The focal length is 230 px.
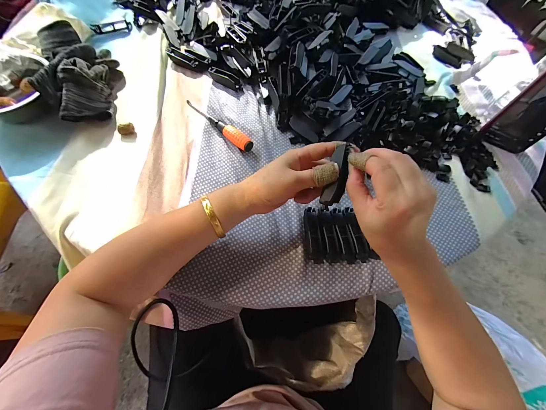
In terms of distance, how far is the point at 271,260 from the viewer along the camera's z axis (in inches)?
12.14

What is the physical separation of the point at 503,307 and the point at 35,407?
158.2 centimetres

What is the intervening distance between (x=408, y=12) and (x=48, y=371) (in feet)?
2.79

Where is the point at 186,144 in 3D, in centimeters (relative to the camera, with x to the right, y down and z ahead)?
(-14.0, -9.7, 37.6)

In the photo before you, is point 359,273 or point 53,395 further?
point 359,273

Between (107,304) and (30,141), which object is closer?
(107,304)

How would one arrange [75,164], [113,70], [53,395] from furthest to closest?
[113,70] > [75,164] > [53,395]

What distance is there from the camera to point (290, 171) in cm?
24.9

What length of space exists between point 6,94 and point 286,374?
71.4 centimetres

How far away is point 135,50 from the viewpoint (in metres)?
0.47

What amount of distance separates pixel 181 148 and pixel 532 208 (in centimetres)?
191.3

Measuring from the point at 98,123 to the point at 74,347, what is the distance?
0.35 meters

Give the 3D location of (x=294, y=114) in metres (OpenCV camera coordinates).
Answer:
(0.037, -0.156, 0.402)

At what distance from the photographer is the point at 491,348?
9.53 inches

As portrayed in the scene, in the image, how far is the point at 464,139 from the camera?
38.9 cm

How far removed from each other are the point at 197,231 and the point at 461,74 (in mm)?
613

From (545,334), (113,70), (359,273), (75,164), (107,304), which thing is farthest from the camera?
(545,334)

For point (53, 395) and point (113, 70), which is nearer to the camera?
point (53, 395)

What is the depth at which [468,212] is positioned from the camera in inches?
13.89

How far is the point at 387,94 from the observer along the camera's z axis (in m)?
0.40

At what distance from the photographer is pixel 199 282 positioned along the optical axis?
294 millimetres

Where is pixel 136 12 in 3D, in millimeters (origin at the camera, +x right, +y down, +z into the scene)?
(-303, -427, 515)

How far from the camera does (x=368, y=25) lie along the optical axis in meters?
0.52
